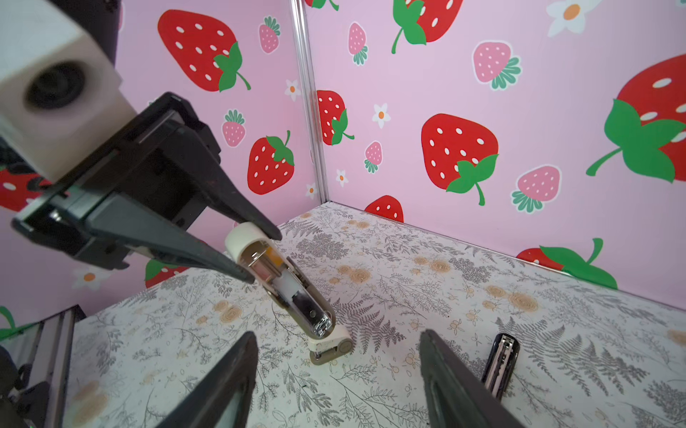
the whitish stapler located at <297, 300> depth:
13.9 cm
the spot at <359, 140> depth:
76.3 cm
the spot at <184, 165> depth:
13.3 cm
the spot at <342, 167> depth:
85.6 cm
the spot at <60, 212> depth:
11.4 cm
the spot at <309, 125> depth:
85.7 cm
